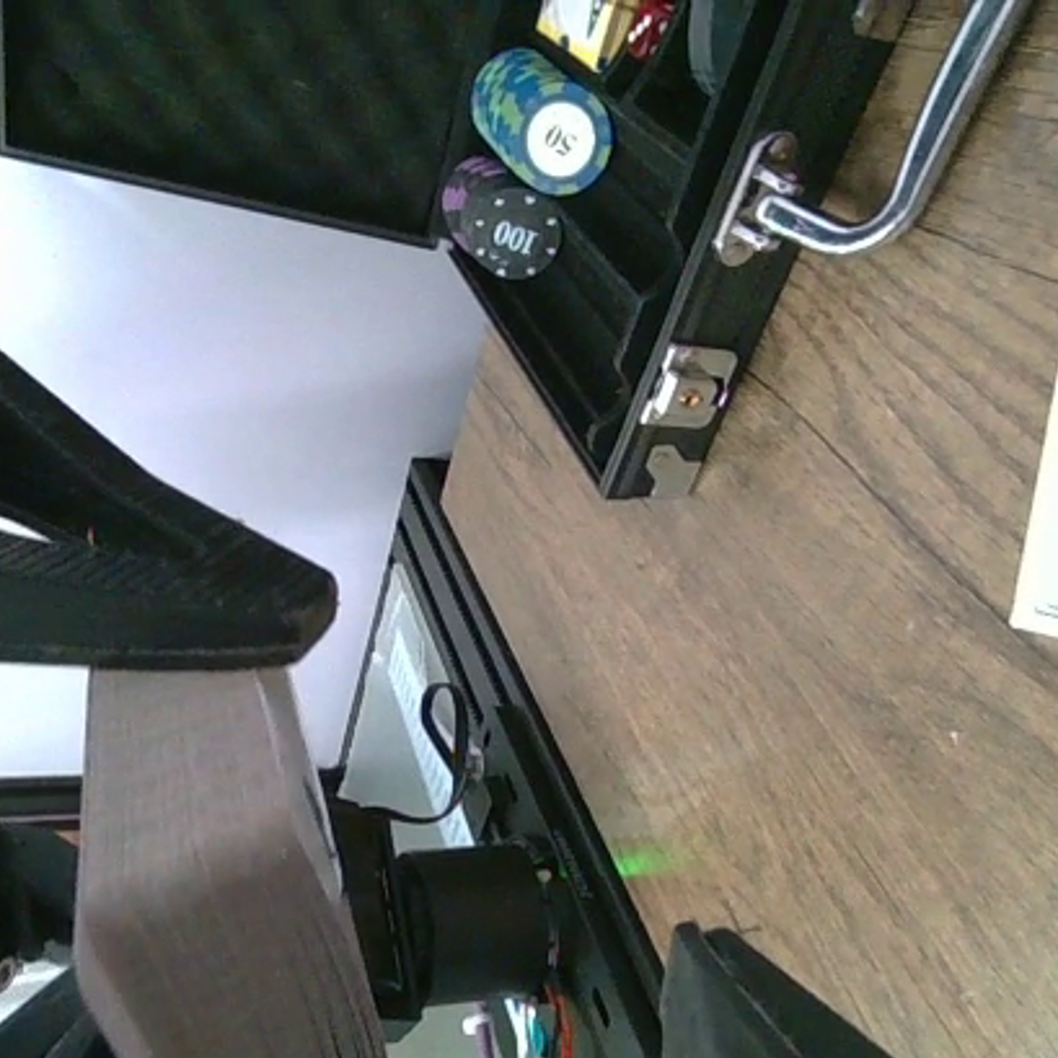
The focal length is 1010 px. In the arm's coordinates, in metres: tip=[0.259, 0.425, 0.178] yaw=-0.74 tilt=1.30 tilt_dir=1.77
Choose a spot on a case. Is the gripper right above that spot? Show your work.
Case: pixel (303, 109)
Spot straight below the gripper: right of the picture
Offset right in the picture ≈ -0.305 m
Offset up in the picture ≈ 0.318 m
Picture right, in the arm's axes = (cos(yaw), sin(yaw)) = (cos(-0.74), sin(-0.74)) = (0.738, -0.674)
Picture up, in the arm's axes = (-sin(yaw), cos(yaw)) = (0.674, 0.738)
Move = offset right * picture right + offset up * picture up = -0.305 * (0.738, -0.674) + 0.318 * (0.674, 0.738) = (-0.011, 0.440) m
Goal = tip + move = (0.259, 0.425) + (-0.011, 0.440) = (0.248, 0.865) m
Length of the move = sqrt((-0.011)^2 + 0.440^2) = 0.440 m
Lined up (within 0.02 m)? 0.440 >= 0.02, so no
